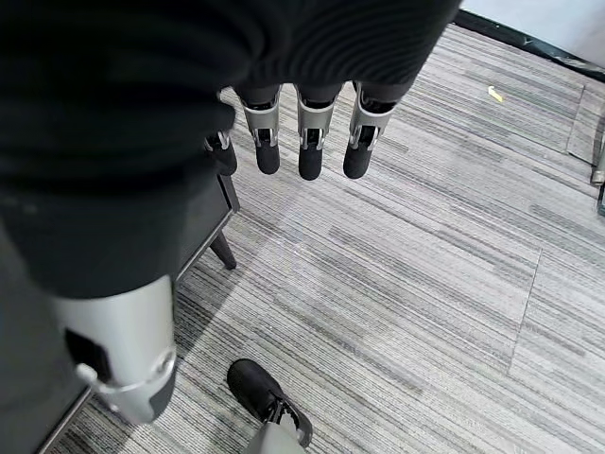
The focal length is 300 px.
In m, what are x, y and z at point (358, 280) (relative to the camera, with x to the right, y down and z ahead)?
(0.149, 0.083, 0.634)

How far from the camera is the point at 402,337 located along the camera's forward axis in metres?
0.587

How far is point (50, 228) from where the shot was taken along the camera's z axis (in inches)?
2.06

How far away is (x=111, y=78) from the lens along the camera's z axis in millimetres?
44

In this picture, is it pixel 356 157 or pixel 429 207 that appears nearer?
pixel 356 157

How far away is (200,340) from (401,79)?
59.7 centimetres

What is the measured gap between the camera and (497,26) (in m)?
0.963

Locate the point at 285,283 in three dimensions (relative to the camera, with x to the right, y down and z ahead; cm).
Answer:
(-0.7, 8.9, 63.2)

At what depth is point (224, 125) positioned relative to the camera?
0.067 m

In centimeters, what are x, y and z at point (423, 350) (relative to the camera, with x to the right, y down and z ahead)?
(26.0, 21.0, 57.6)

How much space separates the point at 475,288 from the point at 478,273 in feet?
0.112

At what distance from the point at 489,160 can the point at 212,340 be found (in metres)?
0.801

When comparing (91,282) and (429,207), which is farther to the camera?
(429,207)

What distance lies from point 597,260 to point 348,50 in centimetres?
89.6

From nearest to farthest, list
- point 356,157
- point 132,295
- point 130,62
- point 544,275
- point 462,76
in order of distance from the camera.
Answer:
1. point 130,62
2. point 132,295
3. point 356,157
4. point 544,275
5. point 462,76

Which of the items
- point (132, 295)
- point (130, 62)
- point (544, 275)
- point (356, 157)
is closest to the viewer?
point (130, 62)

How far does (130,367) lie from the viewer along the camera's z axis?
7.6cm

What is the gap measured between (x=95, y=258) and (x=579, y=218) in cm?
96.6

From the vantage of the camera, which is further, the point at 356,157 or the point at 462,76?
the point at 462,76

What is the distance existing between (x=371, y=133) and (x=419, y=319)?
551 mm

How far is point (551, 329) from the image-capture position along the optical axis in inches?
23.23

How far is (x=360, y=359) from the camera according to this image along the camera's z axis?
570 millimetres

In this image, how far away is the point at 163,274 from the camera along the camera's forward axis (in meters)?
0.073
